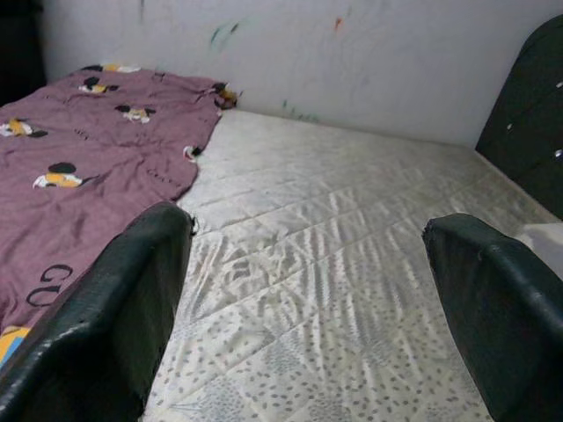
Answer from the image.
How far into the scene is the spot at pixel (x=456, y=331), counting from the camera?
0.088 meters
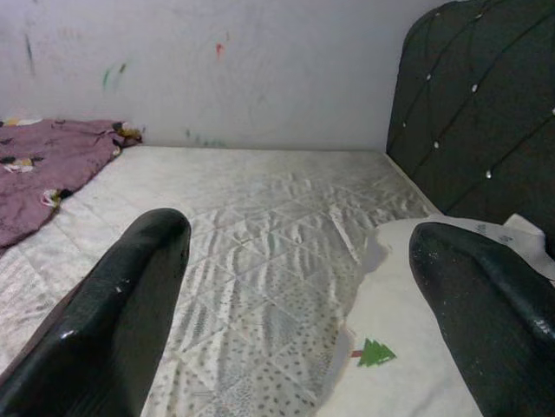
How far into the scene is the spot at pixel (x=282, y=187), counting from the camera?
1.154 meters
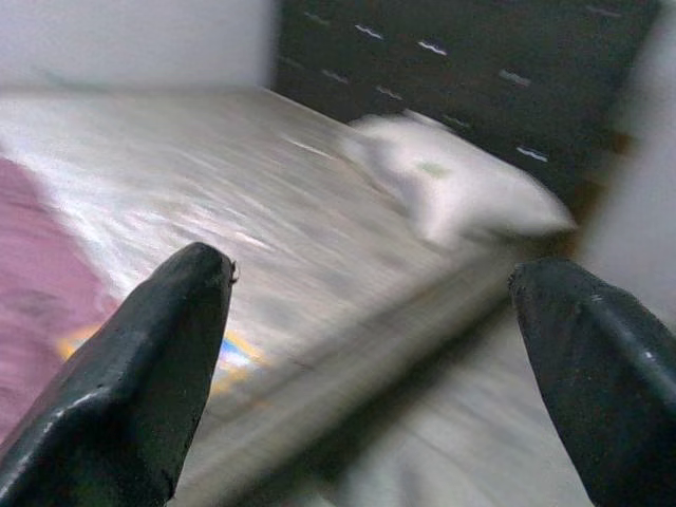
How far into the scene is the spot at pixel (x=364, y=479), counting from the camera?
0.890 meters
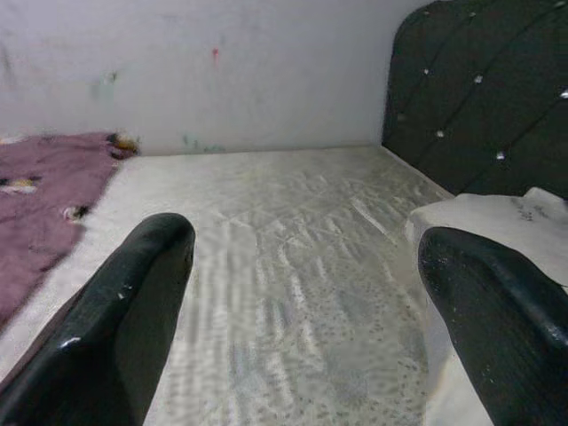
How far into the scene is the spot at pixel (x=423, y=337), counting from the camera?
0.617 meters
